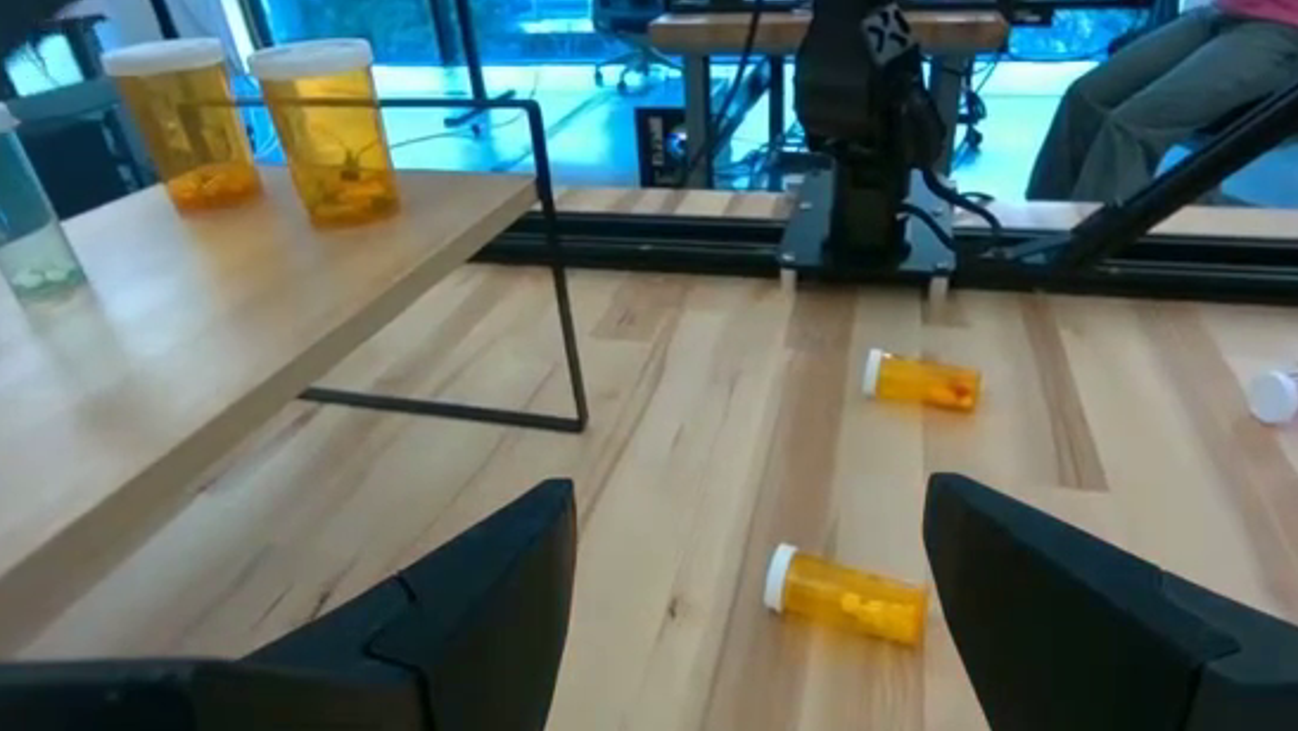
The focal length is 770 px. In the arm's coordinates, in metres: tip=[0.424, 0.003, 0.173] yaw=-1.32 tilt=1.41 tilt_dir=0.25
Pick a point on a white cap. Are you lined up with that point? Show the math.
White cap: pixel (188, 53)
Spot straight below the gripper: below the image
Gap right in the image ≈ -0.215 m
Gap up in the image ≈ 0.258 m
Image right, in the arm's axes = (cos(yaw), sin(yaw)) = (cos(-1.32), sin(-1.32)) = (0.248, -0.969)
Image up, in the arm's axes = (-sin(yaw), cos(yaw)) = (0.969, 0.248)
Move = gap right × image right + gap up × image up = -0.215 × (0.248, -0.969) + 0.258 × (0.969, 0.248) = (0.197, 0.272) m
Goal = tip + move = (0.424, 0.003) + (0.197, 0.272) = (0.621, 0.275) m
Distance to move = √(0.197² + 0.272²) = 0.336 m
Lined up (within 0.02 m)? 0.336 ≥ 0.02, so no
